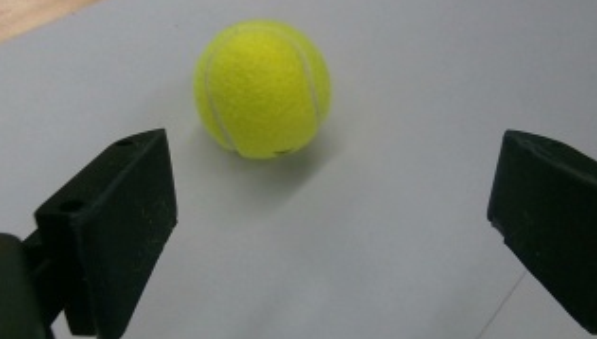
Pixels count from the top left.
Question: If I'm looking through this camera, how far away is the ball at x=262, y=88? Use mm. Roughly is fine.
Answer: 177 mm

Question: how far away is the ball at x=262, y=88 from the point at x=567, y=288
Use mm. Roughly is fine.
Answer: 133 mm

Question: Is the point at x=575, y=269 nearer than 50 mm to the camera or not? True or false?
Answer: False

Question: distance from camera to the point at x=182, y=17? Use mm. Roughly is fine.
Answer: 280 mm

